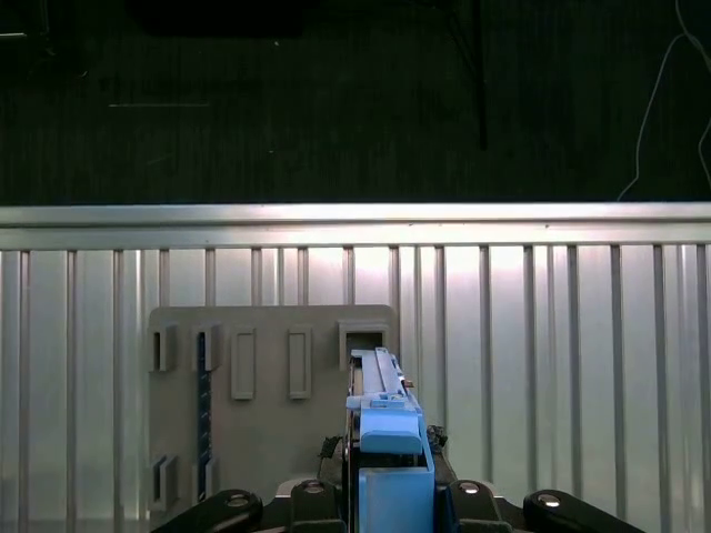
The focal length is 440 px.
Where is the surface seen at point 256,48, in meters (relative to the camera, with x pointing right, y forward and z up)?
(-0.267, 1.194, 0.613)

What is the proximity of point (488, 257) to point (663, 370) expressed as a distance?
188 millimetres

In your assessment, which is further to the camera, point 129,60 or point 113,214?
point 129,60

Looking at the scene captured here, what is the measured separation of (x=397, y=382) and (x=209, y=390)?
0.732ft

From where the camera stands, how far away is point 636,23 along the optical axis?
125.8 cm

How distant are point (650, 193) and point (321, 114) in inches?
37.62

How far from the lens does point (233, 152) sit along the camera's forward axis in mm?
1184

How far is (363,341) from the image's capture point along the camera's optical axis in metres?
0.36

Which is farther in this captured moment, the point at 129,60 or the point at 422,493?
the point at 129,60

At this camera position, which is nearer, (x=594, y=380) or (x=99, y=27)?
(x=594, y=380)

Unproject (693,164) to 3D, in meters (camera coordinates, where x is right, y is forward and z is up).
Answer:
(0.976, 1.251, 0.310)

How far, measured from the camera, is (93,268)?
37.4 centimetres

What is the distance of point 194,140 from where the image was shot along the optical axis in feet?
3.88

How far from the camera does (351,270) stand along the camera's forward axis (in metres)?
0.38

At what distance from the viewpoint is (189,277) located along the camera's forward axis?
376 millimetres

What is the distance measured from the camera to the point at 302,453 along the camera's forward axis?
368mm

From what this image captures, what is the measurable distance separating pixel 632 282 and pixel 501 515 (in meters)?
0.36
